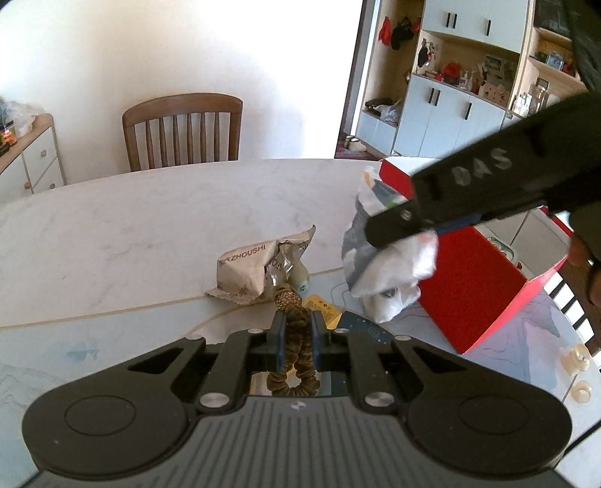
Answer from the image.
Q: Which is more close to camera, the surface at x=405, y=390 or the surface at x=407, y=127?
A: The surface at x=405, y=390.
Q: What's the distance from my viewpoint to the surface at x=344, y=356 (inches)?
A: About 3.7 in.
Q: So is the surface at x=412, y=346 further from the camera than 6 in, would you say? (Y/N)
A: N.
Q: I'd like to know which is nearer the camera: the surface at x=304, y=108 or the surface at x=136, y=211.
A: The surface at x=136, y=211.
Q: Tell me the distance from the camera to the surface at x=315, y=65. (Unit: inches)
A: About 39.8 in.
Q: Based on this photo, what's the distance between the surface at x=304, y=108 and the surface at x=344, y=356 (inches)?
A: About 48.9 in.
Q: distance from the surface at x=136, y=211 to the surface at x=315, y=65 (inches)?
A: About 40.7 in.
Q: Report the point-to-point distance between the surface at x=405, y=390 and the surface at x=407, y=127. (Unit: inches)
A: About 102.8 in.
